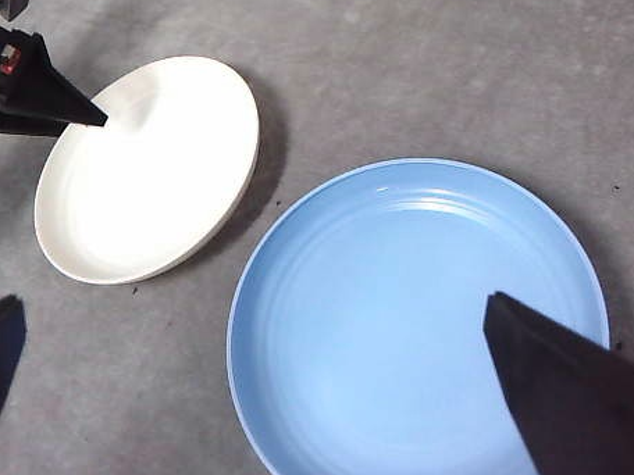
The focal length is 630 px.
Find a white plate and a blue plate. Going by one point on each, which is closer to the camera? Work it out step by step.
White plate: pixel (136, 192), depth ~ 49.1 cm
Blue plate: pixel (364, 388), depth ~ 34.0 cm
Depths: 34.0 < 49.1
Closer to the camera: blue plate
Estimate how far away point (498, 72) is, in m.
0.411
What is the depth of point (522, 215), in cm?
33.7
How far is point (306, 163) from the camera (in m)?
0.441
